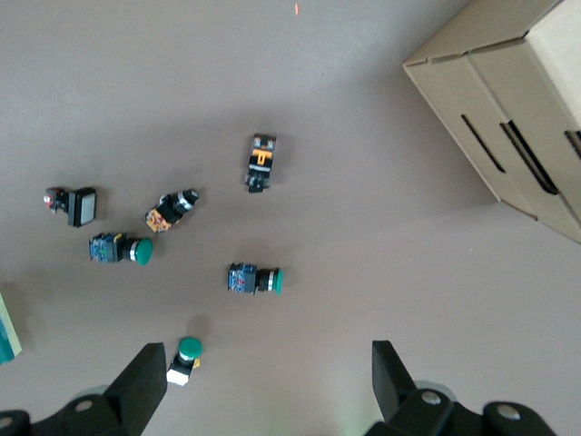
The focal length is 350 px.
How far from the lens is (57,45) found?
42.8 centimetres

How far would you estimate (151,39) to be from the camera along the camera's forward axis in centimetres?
42.6

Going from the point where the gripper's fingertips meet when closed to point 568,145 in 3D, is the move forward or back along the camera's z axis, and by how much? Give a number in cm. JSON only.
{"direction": "forward", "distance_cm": 8.7}

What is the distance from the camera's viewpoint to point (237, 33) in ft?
1.394

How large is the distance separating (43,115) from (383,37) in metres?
0.448

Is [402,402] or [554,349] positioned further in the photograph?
[554,349]

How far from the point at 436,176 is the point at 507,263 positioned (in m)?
0.189

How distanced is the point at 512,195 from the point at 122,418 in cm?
47.0

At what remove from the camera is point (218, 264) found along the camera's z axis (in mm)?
533

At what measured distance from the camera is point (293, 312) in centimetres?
56.3

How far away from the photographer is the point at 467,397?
0.630 meters

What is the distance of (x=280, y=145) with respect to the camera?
472mm

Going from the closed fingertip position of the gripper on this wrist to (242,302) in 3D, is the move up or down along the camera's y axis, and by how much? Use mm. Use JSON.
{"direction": "down", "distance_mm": 71}

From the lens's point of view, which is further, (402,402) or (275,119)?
(275,119)

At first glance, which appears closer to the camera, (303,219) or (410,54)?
(410,54)

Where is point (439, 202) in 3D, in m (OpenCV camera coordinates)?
(0.211, -0.025, 0.502)

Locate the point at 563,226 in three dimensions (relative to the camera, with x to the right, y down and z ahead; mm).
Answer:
(282, 7, 363)

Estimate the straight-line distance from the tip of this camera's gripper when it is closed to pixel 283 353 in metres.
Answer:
0.460

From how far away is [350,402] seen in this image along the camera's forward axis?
0.632 meters

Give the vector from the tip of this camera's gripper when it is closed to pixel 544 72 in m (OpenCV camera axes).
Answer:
(0.168, -0.152, 0.053)

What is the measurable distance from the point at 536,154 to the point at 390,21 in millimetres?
238

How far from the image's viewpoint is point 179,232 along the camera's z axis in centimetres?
51.4

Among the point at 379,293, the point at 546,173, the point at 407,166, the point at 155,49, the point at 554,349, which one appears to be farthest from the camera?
the point at 554,349

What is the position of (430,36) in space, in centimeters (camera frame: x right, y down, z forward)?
(16.9, -22.4, 42.7)

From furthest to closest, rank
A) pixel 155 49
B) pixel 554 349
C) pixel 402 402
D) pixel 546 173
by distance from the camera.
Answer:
pixel 554 349 → pixel 155 49 → pixel 546 173 → pixel 402 402

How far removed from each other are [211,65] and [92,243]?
295mm
